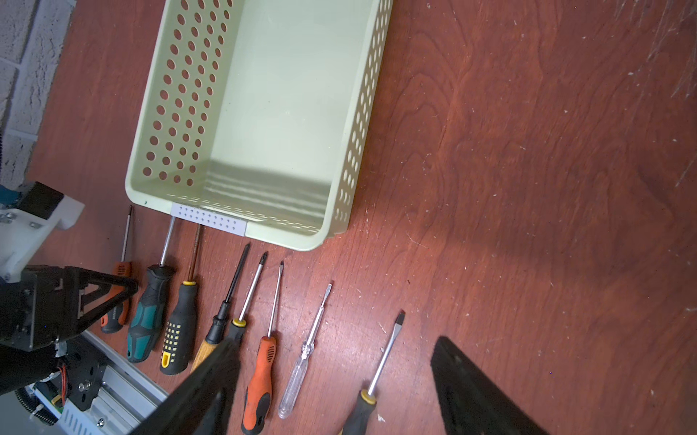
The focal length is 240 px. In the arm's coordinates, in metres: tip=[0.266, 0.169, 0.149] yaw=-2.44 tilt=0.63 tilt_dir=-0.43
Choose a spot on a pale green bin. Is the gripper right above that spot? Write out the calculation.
Pale green bin: at (248, 151)
Spot straight below the gripper: (387, 289)
Gap right in the picture ≈ -0.159 m
Gap up in the picture ≈ 0.138 m
Picture right, in the arm's axes = (cos(yaw), sin(yaw)) = (cos(-2.44), sin(-2.44)) = (-0.764, -0.645)
Picture up, in the arm's axes = (-sin(yaw), cos(yaw)) = (0.645, -0.764)
Move = gap right × picture right + gap up × picture up = -0.159 × (-0.764, -0.645) + 0.138 × (0.645, -0.764) = (0.210, -0.003) m
New position = tip + move = (0.266, 0.169) + (0.210, -0.003) = (0.476, 0.166) m
Distance to move = √(0.210² + (-0.003)²) = 0.210 m
Lined up (within 0.02 m)? 0.210 ≥ 0.02, so no
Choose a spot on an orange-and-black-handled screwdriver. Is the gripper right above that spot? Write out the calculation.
Orange-and-black-handled screwdriver: at (257, 397)
Spot straight below the gripper: (387, 289)
Gap right in the picture ≈ -0.126 m
Gap up in the picture ≈ -0.102 m
Picture right, in the arm's axes = (cos(yaw), sin(yaw)) = (cos(-2.44), sin(-2.44)) = (-0.764, -0.645)
Picture up, in the arm's axes = (-sin(yaw), cos(yaw)) = (0.645, -0.764)
Move = gap right × picture right + gap up × picture up = -0.126 × (-0.764, -0.645) + (-0.102) × (0.645, -0.764) = (0.030, 0.159) m
New position = tip + move = (0.266, 0.169) + (0.030, 0.159) = (0.296, 0.328) m
Distance to move = √(0.030² + 0.159²) = 0.162 m
Lined up (within 0.02 m)? 0.162 ≥ 0.02, so no
